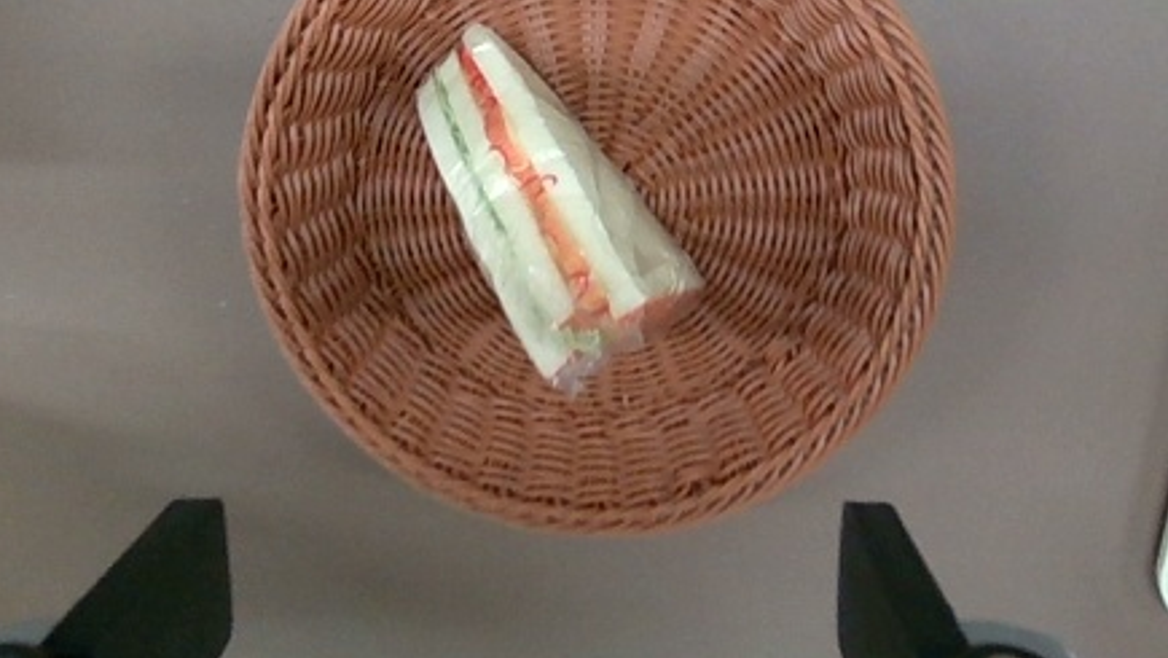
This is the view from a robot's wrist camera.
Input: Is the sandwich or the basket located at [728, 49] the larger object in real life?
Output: basket
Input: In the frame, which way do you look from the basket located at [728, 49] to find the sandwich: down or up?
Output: down
